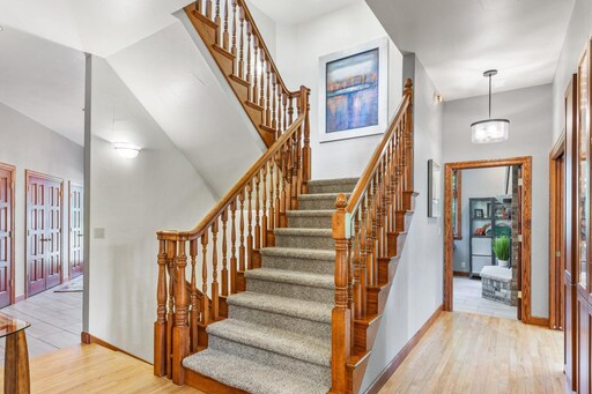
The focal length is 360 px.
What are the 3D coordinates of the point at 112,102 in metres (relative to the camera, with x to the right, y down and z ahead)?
(-1.87, -0.97, 3.60)

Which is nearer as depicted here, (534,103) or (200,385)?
(200,385)

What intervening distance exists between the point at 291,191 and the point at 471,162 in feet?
8.20

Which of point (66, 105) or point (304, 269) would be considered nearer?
point (304, 269)

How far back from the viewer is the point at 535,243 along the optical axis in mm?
4465

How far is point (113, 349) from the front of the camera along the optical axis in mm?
3398

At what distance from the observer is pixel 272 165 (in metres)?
3.54

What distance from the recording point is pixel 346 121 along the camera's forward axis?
16.3 feet

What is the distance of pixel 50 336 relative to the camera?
12.3ft

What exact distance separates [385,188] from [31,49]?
349 centimetres

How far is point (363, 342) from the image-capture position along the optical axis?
233 centimetres

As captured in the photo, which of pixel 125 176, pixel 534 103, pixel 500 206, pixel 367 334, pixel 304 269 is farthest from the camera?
pixel 500 206

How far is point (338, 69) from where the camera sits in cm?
506

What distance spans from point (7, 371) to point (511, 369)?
3567mm

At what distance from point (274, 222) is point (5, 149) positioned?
14.5 ft

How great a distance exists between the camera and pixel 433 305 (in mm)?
4360

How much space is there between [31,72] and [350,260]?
405 cm

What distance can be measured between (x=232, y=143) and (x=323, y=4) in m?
2.61

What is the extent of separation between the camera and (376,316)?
2519 millimetres

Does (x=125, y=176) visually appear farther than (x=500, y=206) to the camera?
No

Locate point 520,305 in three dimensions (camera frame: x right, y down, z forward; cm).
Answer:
(271, 132, 455)

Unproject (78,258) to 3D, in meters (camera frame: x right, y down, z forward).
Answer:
(-4.98, 1.40, 7.95)

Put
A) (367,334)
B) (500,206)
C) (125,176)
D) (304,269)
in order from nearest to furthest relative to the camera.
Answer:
(367,334)
(304,269)
(125,176)
(500,206)
